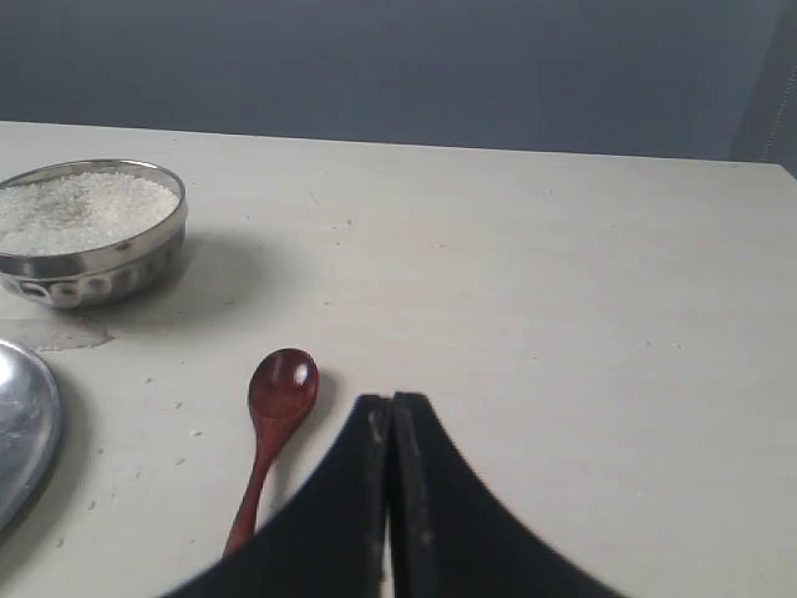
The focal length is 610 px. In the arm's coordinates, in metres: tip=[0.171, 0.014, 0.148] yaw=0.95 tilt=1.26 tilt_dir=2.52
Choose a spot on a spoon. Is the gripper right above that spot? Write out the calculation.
Spoon: at (283, 386)
Spot straight below the gripper: below the picture
Error right in the picture ≈ -0.061 m
Error up in the picture ≈ 0.161 m
Picture right, in the arm's axes = (cos(yaw), sin(yaw)) = (cos(0.95), sin(0.95)) = (0.582, 0.813)
Picture up, in the arm's axes = (-sin(yaw), cos(yaw)) = (-0.813, 0.582)
Move = error right * picture right + error up * picture up = -0.061 * (0.582, 0.813) + 0.161 * (-0.813, 0.582) = (-0.166, 0.044) m
Target = tip + move = (0.171, 0.014) + (-0.166, 0.044) = (0.005, 0.058) m
Distance to move = sqrt((-0.166)^2 + 0.044^2) = 0.172 m
Lined up (within 0.02 m)? 0.172 >= 0.02, so no
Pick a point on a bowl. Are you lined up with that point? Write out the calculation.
Bowl: at (97, 277)
Spot straight below the gripper: below the picture
Error right in the picture ≈ -0.179 m
Error up in the picture ≈ 0.223 m
Picture right, in the arm's axes = (cos(yaw), sin(yaw)) = (cos(0.95), sin(0.95)) = (0.582, 0.813)
Picture up, in the arm's axes = (-sin(yaw), cos(yaw)) = (-0.813, 0.582)
Move = error right * picture right + error up * picture up = -0.179 * (0.582, 0.813) + 0.223 * (-0.813, 0.582) = (-0.285, -0.016) m
Target = tip + move = (0.171, 0.014) + (-0.285, -0.016) = (-0.114, -0.002) m
Distance to move = sqrt((-0.285)^2 + (-0.016)^2) = 0.285 m
Lined up (within 0.02 m)? 0.285 >= 0.02, so no
